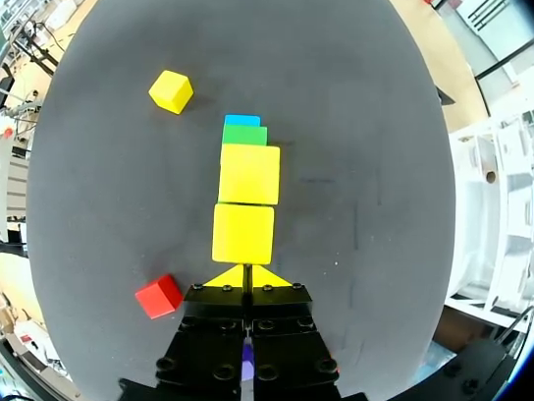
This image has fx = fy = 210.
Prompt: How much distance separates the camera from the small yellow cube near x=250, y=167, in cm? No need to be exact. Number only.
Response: 10

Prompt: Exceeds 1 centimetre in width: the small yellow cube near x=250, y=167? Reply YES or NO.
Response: YES

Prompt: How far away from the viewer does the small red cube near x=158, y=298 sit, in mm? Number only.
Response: 149

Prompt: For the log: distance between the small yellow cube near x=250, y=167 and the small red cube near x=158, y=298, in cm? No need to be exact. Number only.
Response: 14

